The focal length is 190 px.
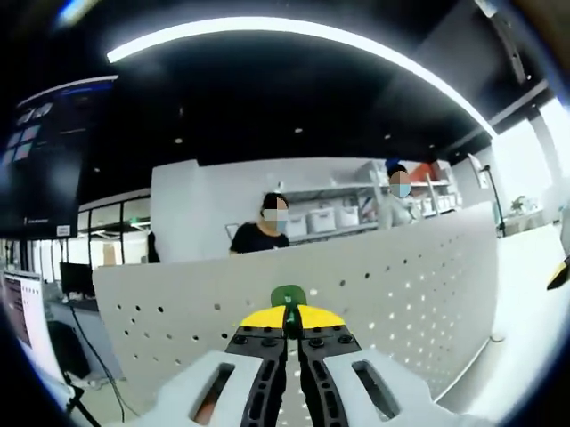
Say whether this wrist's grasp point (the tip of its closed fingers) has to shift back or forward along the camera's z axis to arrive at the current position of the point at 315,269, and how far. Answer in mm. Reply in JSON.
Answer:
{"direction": "forward", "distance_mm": 22}

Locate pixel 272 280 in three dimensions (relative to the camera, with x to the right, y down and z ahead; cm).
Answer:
(-1.2, 4.8, 13.8)

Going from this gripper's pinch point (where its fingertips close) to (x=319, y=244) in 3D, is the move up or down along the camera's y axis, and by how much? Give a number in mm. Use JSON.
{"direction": "up", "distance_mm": 29}

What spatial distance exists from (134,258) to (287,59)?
382.2 centimetres

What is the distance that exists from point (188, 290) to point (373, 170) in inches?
113.54

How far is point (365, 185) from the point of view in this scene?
2.508 meters

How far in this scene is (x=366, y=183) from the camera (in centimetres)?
251.5

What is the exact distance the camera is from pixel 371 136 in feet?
8.753

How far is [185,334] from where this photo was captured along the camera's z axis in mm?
115

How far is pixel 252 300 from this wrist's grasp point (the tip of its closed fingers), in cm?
2.8

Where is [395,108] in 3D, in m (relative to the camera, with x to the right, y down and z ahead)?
(1.562, -1.599, 2.078)

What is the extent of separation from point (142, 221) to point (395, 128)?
4.769m

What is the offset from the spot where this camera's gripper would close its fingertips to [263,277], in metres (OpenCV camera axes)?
(-0.016, -0.006, 0.013)

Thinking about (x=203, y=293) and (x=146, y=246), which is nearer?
(x=203, y=293)

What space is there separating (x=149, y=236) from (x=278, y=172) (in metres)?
2.078

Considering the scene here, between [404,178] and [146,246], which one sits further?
[146,246]

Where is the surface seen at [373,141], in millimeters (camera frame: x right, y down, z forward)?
(1456, -1302, 2813)

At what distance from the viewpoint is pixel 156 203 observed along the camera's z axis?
222.2cm

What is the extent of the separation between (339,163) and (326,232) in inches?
60.68

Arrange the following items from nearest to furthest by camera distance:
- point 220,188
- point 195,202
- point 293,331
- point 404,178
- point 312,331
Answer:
point 312,331, point 293,331, point 404,178, point 195,202, point 220,188

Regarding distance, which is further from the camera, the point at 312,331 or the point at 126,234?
the point at 126,234

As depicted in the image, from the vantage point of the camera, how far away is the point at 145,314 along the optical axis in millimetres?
111

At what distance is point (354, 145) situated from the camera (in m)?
2.848

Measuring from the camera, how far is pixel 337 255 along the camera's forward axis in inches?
5.97

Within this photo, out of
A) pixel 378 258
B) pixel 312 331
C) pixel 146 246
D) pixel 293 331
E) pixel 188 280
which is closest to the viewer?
pixel 312 331

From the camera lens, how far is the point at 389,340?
0.474 feet

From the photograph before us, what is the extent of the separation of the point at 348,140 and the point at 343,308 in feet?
9.872
